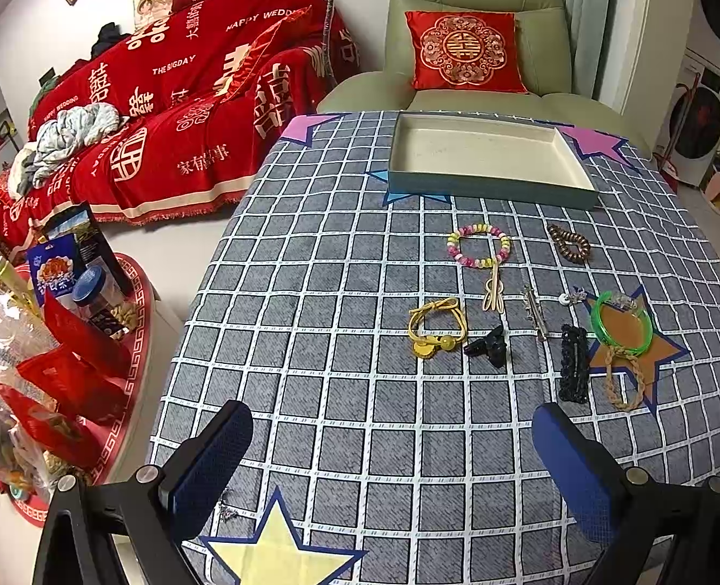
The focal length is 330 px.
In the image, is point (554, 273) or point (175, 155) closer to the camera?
point (554, 273)

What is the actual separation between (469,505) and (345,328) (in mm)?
186

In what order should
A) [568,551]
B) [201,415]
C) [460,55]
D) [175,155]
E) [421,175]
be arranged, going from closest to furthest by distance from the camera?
1. [568,551]
2. [201,415]
3. [421,175]
4. [460,55]
5. [175,155]

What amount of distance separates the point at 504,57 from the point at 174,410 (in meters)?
1.321

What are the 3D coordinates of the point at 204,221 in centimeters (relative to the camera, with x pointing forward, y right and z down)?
(136.5, -70.5, -32.0)

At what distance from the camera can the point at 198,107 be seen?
1.070 meters

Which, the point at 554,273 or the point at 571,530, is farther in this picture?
the point at 554,273

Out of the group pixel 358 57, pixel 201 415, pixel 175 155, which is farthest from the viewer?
pixel 358 57

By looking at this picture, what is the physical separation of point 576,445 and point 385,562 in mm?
190

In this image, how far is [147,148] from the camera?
3.499ft

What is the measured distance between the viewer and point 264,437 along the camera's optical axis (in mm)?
249

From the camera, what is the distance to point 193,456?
74 mm

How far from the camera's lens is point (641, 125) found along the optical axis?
0.900 m

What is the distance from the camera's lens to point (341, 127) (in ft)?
1.885

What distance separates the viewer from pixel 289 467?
0.232 m

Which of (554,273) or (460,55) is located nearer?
(554,273)

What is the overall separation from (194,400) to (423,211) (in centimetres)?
32.8

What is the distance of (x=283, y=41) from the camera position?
35.11 inches

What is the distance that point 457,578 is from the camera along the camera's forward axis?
6.44 inches

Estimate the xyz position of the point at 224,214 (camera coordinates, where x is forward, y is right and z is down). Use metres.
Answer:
(1.367, -0.603, -0.344)

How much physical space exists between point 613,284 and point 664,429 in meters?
0.175

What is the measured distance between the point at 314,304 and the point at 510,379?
19.5 cm

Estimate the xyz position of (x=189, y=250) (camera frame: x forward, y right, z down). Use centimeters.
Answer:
(126.8, -72.0, -18.0)
